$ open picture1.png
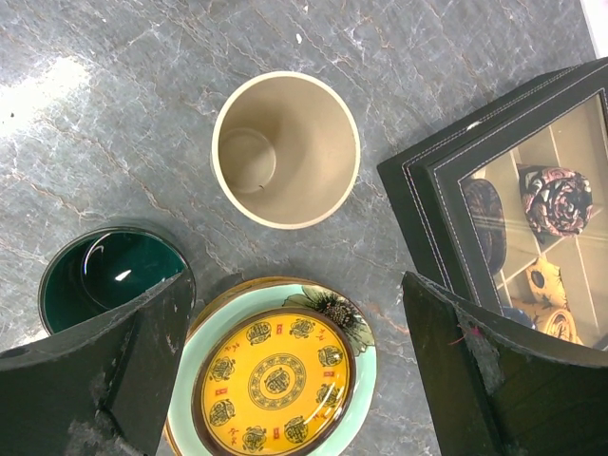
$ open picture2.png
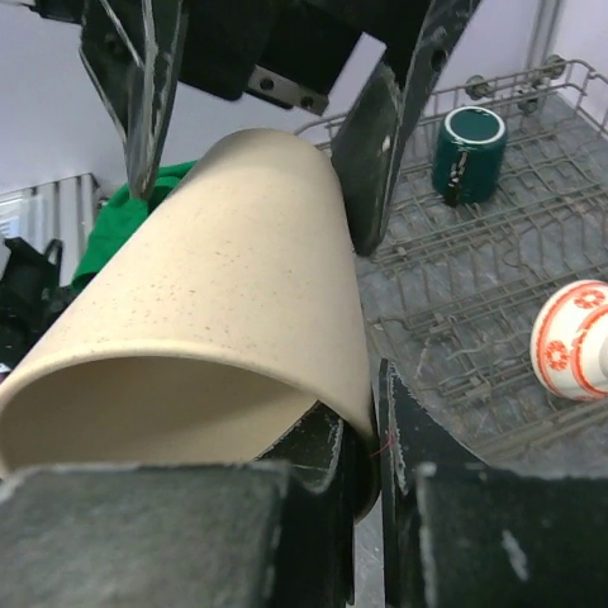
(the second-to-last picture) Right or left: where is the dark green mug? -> left
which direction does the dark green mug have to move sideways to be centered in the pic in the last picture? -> left
